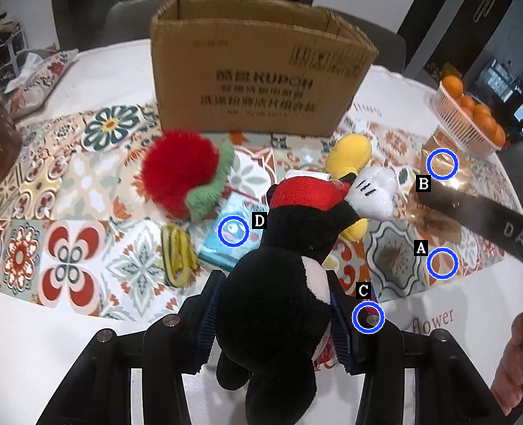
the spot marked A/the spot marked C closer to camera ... The spot marked C
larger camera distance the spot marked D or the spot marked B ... The spot marked D
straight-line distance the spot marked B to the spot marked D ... 18.0 cm
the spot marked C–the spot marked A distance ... 28.0 cm
